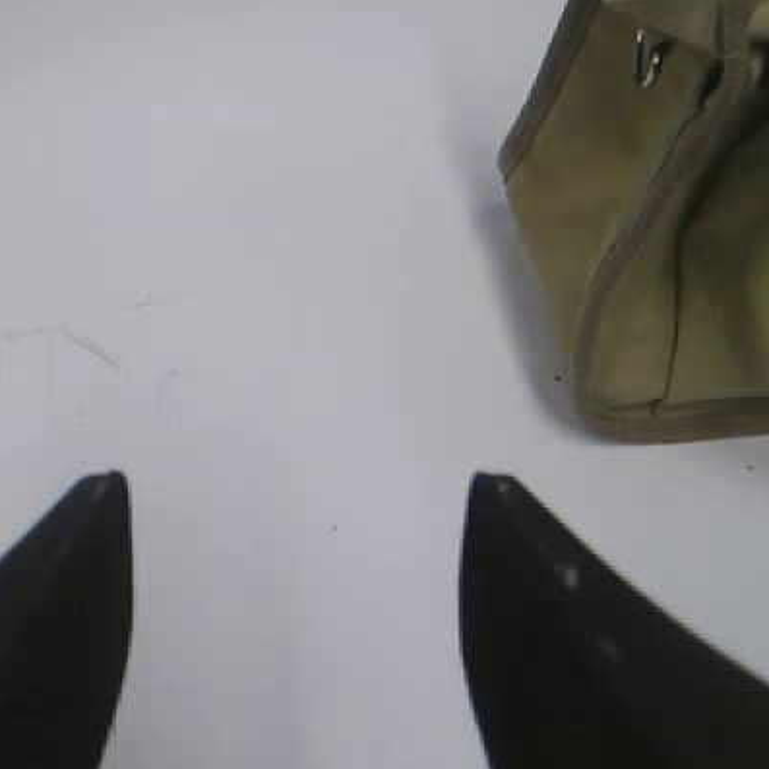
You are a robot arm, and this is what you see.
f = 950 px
With respect to the gripper tips, the lateral displacement of the yellow bag at [702, 243] is 6 in right.
In the gripper's forward direction, the gap from the tips to the yellow bag at [702, 243] measures 8 in.
